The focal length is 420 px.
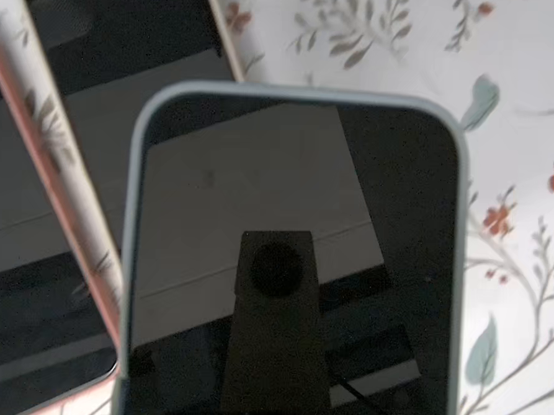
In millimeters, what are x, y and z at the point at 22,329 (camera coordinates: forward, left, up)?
(177, 109, -50)

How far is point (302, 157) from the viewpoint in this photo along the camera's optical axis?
88 mm

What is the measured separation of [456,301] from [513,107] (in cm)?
13.6

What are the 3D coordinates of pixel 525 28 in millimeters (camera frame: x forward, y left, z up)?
(189, -109, 72)

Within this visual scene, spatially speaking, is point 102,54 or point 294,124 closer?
point 294,124

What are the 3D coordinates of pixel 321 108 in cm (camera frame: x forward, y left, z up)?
(9.0, -0.9, 1.9)

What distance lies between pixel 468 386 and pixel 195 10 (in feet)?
0.637

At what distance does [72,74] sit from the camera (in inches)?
7.21

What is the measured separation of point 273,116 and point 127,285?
4.4 cm

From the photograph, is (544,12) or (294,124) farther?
(544,12)

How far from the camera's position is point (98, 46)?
0.183 meters

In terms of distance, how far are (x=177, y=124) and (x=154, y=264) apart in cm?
2.7

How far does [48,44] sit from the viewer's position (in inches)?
7.24

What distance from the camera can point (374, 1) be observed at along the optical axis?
0.619 feet

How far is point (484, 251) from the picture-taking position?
0.607 feet

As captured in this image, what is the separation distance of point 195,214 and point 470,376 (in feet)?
0.526

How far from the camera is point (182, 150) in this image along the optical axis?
8.7 centimetres

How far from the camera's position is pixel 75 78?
183 millimetres

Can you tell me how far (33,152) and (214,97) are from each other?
0.126m

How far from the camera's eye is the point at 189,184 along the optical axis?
8.7cm
